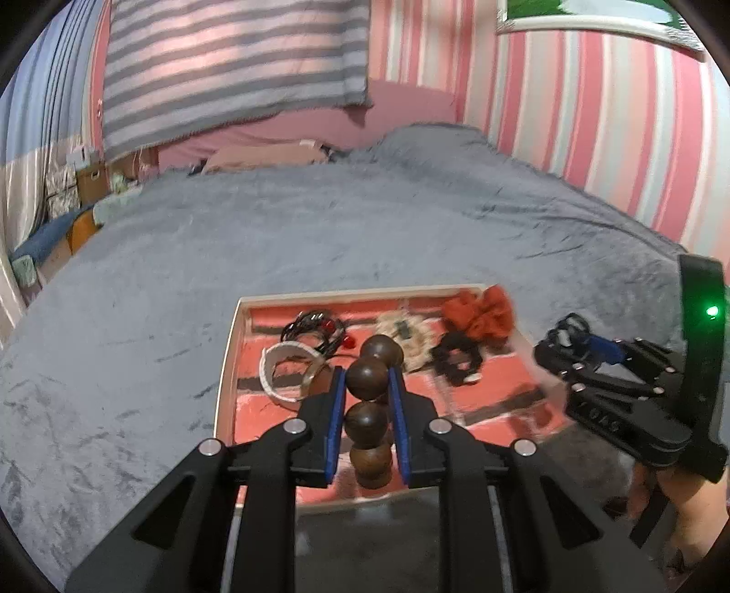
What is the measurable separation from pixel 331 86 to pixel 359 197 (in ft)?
3.64

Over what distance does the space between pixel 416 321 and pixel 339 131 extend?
1593mm

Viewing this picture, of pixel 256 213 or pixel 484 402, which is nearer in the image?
pixel 484 402

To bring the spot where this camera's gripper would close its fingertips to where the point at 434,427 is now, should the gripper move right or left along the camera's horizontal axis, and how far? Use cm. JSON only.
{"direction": "right", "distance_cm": 2.0}

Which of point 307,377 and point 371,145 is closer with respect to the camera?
point 307,377

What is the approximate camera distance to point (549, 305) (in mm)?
401

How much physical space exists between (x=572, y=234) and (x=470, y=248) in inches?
10.56

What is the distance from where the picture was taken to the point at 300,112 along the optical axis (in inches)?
53.87

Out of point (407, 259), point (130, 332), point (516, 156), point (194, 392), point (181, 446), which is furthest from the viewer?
point (516, 156)

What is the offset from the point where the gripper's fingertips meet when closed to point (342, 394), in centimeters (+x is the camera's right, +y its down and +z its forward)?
(-0.8, 0.0, -3.2)

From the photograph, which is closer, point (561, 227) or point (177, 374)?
point (177, 374)

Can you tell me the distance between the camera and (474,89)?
1.40 metres

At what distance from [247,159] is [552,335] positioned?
1.51m

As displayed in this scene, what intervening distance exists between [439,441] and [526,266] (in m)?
0.54

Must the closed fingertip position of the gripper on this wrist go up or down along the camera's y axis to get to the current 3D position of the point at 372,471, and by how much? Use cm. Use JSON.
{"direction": "down", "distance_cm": 4.2}

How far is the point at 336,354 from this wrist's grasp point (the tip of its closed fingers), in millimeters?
173

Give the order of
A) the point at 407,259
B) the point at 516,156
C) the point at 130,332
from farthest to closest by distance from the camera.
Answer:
the point at 516,156 → the point at 407,259 → the point at 130,332

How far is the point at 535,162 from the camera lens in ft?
3.80

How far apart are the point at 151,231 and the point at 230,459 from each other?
0.75m

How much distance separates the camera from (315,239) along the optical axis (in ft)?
1.76

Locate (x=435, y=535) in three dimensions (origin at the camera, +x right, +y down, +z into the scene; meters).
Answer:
(0.051, 0.173, 0.147)

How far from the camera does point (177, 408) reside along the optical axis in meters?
0.21

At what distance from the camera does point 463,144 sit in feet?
4.31

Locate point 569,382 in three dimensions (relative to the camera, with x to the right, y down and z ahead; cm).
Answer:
(12.6, 5.2, 13.5)

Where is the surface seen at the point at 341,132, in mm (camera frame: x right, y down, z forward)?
(-152, -1022, 1499)

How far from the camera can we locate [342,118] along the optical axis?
4.789 feet

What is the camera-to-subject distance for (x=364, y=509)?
0.17 m
